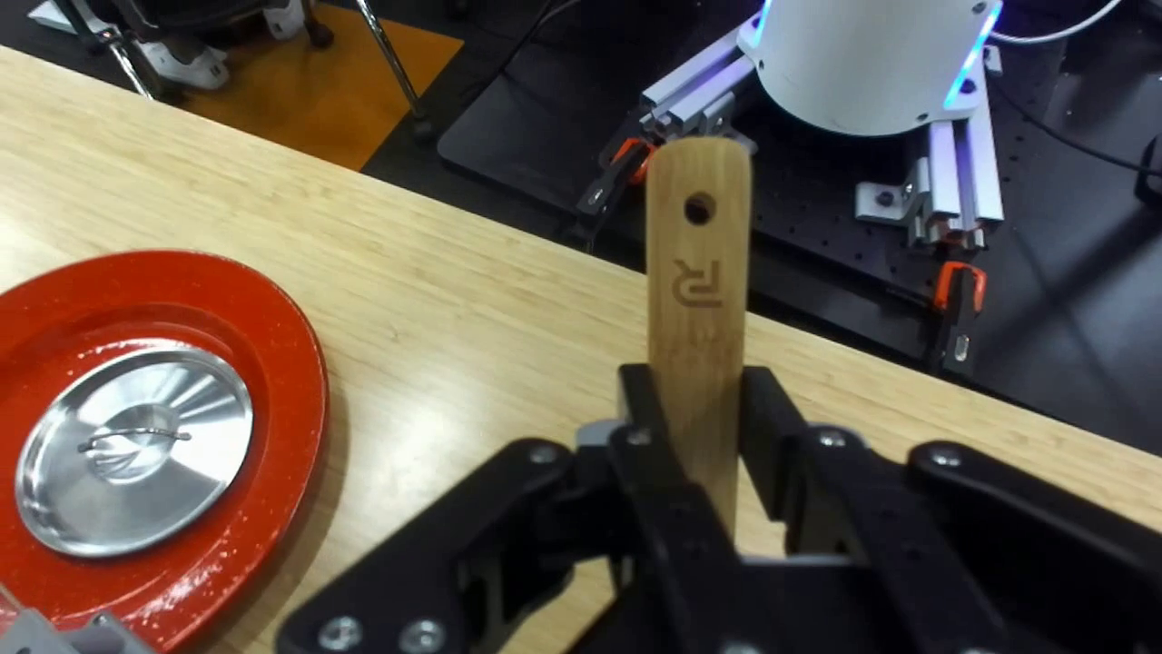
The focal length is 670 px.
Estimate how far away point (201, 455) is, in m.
0.356
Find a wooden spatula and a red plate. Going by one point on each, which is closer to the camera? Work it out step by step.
Wooden spatula: pixel (700, 169), depth ≈ 15.3 cm
Red plate: pixel (127, 301), depth ≈ 40.2 cm
Comparison: 15.3 < 40.2
Closer: wooden spatula
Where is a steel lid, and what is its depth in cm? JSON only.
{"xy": [139, 439], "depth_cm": 35.8}
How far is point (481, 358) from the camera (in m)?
0.394
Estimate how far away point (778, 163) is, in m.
0.541
